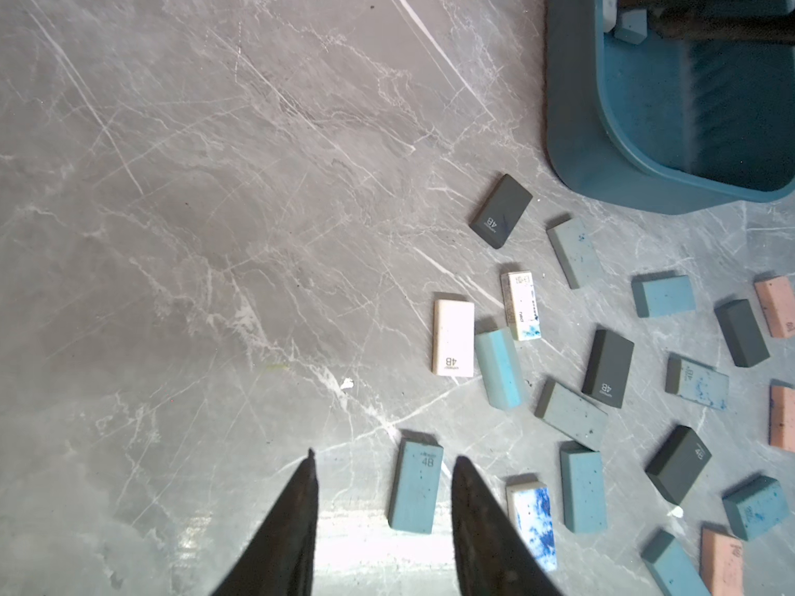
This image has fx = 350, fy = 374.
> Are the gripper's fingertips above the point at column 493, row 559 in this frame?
yes
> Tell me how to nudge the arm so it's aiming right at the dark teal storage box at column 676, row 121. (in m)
right 0.244 m, up 0.066 m
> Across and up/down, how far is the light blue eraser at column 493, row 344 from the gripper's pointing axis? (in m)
right 0.066 m, down 0.045 m
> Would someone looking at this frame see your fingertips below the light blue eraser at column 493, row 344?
yes
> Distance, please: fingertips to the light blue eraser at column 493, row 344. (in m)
~0.140 m
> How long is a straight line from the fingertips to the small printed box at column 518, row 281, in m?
~0.167 m
